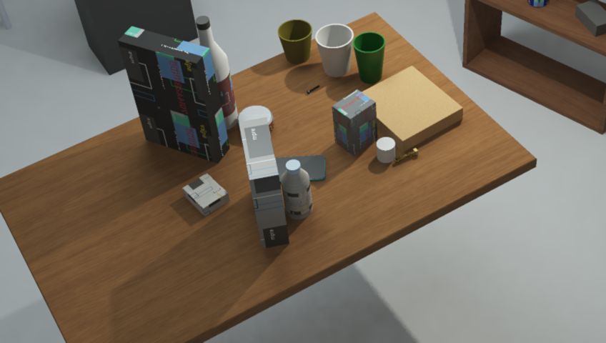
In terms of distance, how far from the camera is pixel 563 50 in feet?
11.37

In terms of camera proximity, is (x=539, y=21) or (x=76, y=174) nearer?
(x=76, y=174)

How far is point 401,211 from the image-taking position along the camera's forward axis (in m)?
2.14

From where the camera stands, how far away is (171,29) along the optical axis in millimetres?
3601

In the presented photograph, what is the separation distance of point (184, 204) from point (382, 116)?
49.4 centimetres

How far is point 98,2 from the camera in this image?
337.2 cm

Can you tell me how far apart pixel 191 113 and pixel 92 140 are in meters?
0.32

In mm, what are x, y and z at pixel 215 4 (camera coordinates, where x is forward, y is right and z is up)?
(3825, -337, 642)

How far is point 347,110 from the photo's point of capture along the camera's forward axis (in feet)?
7.21

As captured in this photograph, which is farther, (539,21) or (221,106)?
(539,21)

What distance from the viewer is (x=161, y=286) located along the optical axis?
2.05 meters

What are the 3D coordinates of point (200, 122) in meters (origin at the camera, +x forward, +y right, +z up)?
(2.202, -0.227, 0.108)

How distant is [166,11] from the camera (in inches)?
139.39

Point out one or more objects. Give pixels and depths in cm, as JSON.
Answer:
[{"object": "box", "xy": [206, 194], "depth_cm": 218.2}]

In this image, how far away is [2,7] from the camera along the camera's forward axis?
3760mm

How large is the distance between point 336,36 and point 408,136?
36.5 cm

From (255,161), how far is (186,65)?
0.27 meters

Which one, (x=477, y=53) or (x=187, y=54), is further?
(x=477, y=53)
